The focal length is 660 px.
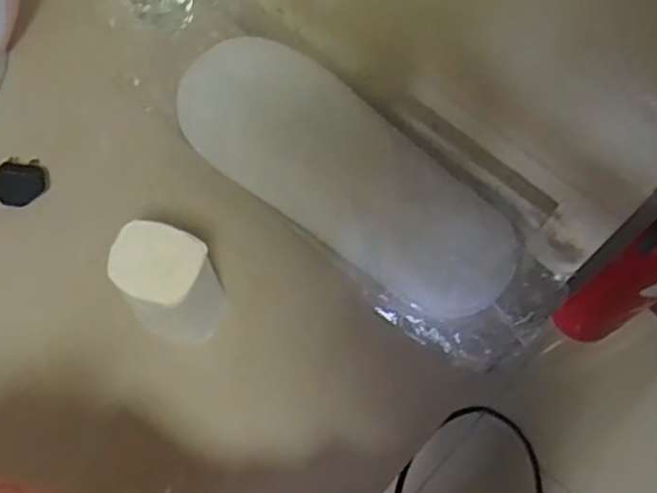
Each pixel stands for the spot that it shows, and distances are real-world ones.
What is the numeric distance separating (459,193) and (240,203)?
6.08 inches

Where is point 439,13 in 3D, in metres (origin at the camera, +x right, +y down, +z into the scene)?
(0.073, -0.152, 0.433)

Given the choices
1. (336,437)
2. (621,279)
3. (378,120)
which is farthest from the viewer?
(621,279)

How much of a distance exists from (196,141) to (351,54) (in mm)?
133

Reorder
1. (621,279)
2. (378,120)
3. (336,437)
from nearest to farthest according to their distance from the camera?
(336,437) → (378,120) → (621,279)

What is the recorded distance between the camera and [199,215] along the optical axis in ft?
1.561

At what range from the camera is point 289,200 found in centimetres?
46.4

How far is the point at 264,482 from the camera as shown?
41.1cm

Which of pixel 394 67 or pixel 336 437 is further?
pixel 394 67

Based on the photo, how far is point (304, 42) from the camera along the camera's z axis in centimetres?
50.8

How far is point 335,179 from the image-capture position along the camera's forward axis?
1.502 feet

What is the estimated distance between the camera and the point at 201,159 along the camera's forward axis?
0.486m

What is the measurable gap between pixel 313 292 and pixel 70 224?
193 mm

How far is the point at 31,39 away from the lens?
546 millimetres

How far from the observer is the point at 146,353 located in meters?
0.441

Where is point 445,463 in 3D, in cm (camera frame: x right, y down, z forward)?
(20.7, 38.6, 117.4)

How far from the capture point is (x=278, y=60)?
487 mm

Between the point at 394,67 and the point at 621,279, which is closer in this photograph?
the point at 394,67

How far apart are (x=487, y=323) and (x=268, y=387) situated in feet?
0.495

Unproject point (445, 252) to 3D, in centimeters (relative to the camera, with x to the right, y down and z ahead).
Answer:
(7.6, 0.4, 43.3)

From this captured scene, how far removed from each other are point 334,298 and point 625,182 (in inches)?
7.60

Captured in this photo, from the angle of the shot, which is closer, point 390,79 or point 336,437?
point 336,437

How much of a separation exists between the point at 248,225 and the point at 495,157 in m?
0.177
